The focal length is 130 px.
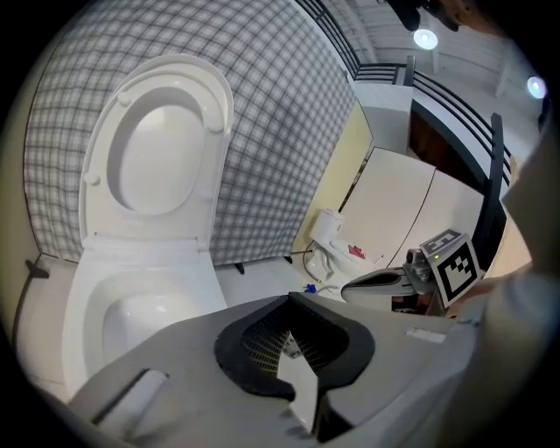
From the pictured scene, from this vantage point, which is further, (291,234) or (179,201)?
(291,234)

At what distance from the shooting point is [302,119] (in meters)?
0.679

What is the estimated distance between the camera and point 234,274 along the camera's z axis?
90.1cm

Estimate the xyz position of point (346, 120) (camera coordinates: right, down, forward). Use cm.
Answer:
(57.5, -92.7, 91.7)

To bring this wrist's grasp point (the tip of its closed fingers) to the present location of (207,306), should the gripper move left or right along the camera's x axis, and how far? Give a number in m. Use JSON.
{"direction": "left", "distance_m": 0.171}

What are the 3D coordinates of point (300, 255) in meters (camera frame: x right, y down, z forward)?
(0.222, 0.367, 1.534)

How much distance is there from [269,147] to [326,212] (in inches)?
29.62

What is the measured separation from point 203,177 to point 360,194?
180.3 cm

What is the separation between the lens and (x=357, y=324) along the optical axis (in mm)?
50

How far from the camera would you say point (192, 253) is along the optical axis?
338 millimetres

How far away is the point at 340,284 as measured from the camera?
3.715 ft

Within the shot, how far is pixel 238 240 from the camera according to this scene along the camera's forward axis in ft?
2.787

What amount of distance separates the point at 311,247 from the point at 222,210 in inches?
40.10

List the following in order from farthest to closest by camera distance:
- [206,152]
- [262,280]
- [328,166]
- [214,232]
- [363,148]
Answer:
[363,148], [328,166], [262,280], [214,232], [206,152]

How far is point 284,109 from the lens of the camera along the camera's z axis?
1.913 feet

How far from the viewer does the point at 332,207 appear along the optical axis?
146.8 cm

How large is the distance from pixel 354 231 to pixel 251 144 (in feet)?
5.192

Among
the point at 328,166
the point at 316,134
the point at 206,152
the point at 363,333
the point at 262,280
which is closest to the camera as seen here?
the point at 363,333

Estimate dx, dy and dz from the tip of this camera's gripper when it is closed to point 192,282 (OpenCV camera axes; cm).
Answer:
(-22.9, 8.9, 16.9)

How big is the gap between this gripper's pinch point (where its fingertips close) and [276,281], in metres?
0.981

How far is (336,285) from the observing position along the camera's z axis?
114.8cm

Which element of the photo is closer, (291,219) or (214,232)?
(214,232)

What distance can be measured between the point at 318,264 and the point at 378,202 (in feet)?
3.605

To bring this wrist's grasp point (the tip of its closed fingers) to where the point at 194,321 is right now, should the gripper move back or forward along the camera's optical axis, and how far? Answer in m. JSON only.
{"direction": "back", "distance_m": 0.047}

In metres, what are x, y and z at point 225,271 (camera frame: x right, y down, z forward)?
(-0.406, 0.337, 0.881)

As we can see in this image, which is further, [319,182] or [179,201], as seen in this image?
[319,182]

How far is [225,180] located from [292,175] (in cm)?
45.8
